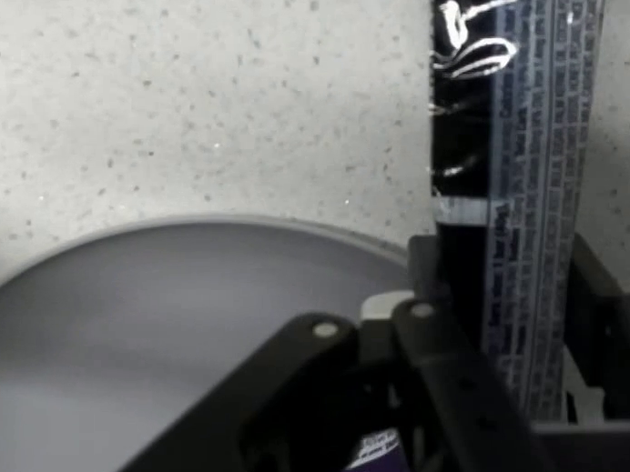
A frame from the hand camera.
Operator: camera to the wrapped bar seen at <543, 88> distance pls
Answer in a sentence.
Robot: From the viewpoint of this photo, the wrapped bar seen at <543, 88> is 5.0in away.
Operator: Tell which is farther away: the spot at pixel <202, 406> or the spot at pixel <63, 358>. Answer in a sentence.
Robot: Of the spot at pixel <202, 406> and the spot at pixel <63, 358>, the more remote from the camera is the spot at pixel <63, 358>.
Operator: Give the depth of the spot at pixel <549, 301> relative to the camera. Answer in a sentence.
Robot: The spot at pixel <549, 301> has a depth from the camera of 5.8in.
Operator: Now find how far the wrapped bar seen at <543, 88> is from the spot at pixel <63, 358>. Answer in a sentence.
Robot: The Euclidean distance from the spot at pixel <63, 358> to the wrapped bar seen at <543, 88> measures 8.2in.
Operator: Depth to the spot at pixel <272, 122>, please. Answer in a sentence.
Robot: The spot at pixel <272, 122> appears at a camera distance of 8.6in.
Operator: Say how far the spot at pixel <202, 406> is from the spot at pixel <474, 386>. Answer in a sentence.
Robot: From the spot at pixel <202, 406> to the spot at pixel <474, 386> it is 1.6in.
